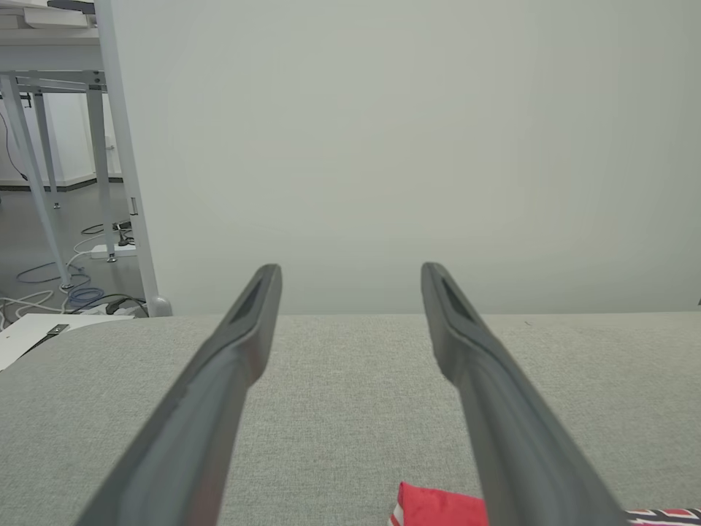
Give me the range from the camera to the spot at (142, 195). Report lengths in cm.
65.0
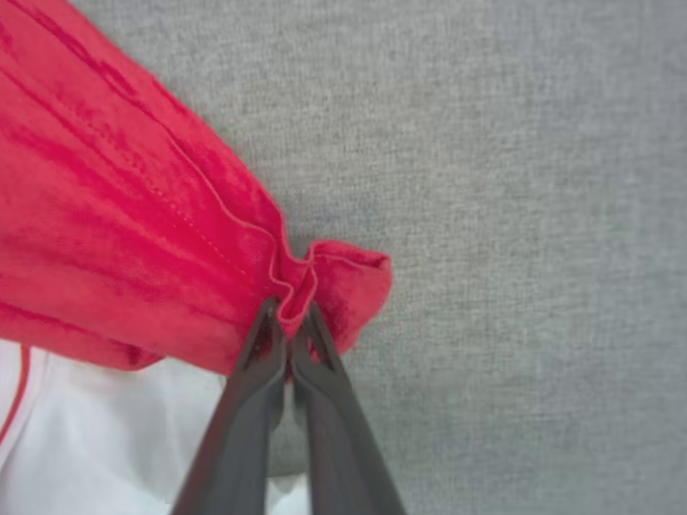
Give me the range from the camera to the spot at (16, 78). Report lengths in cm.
9.4
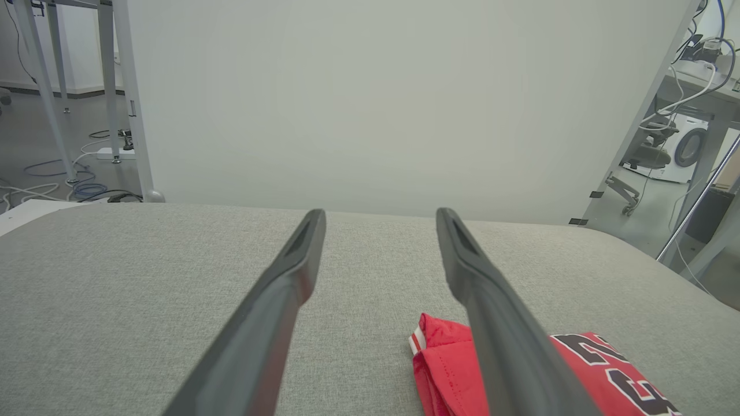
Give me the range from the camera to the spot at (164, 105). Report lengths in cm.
59.8
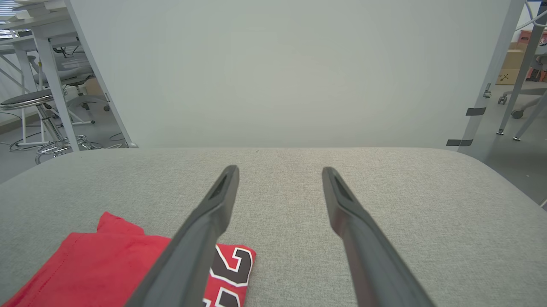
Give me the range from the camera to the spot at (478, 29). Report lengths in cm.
44.7
